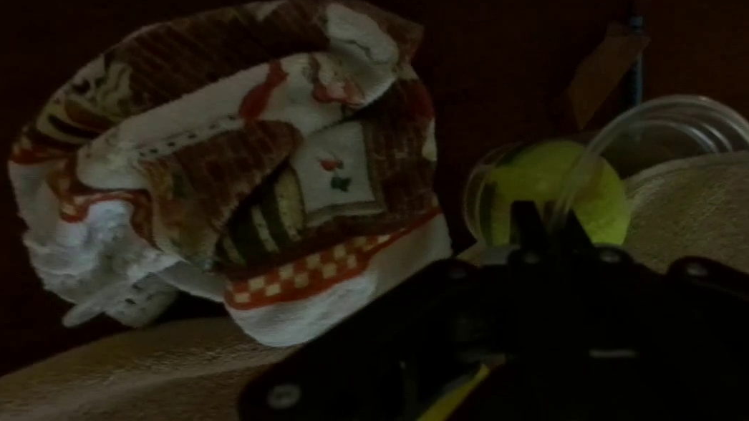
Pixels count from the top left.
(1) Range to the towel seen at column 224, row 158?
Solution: about 8.7 inches
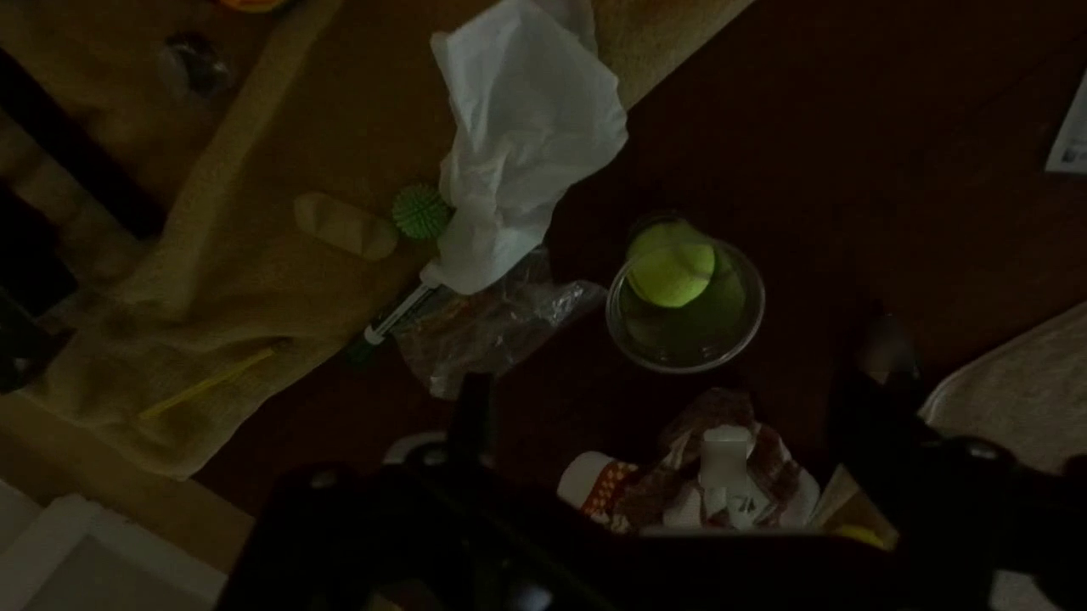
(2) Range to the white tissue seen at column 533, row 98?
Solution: about 15.1 inches
